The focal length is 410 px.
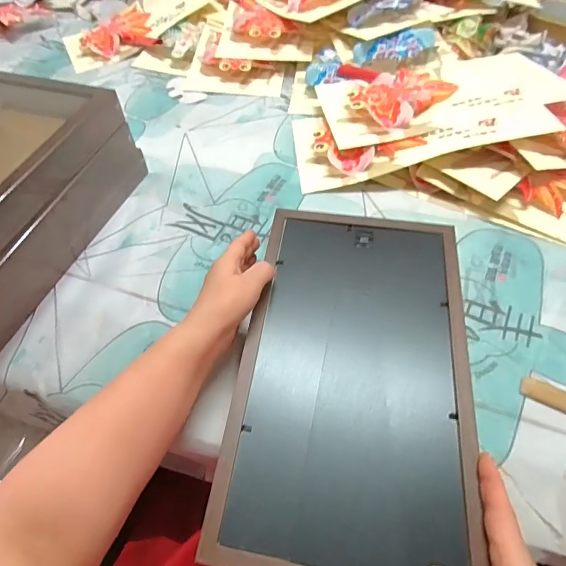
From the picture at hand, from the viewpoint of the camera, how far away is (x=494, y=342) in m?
0.443

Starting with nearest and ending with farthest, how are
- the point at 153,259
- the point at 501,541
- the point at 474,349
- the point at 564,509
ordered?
the point at 501,541 < the point at 564,509 < the point at 474,349 < the point at 153,259

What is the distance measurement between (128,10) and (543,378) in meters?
1.009

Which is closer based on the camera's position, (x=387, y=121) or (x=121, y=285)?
(x=121, y=285)

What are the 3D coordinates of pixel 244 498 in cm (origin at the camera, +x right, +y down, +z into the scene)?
(-3.1, 16.5, 32.3)

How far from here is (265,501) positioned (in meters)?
0.323

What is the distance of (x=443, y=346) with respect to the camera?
1.292ft

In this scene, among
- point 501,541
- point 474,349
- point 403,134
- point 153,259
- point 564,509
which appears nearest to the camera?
point 501,541

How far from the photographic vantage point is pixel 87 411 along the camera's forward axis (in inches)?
11.98

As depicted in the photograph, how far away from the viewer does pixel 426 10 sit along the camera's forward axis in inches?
29.62

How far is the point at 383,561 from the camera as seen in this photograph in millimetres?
305

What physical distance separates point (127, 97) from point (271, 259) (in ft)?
1.608

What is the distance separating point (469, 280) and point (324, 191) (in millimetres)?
214

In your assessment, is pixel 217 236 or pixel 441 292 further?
pixel 217 236

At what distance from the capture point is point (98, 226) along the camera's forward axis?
534mm

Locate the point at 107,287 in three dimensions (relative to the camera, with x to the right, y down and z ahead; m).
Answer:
(-0.211, 0.005, 0.481)

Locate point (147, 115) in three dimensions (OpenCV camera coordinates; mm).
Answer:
(-233, -286, 681)

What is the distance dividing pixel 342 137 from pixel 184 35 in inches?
17.66

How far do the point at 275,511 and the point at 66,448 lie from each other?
0.161m

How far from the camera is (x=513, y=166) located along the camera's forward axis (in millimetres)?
552

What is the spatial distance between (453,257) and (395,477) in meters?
0.229

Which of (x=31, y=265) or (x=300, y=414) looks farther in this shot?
(x=31, y=265)

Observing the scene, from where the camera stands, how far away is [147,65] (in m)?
0.787
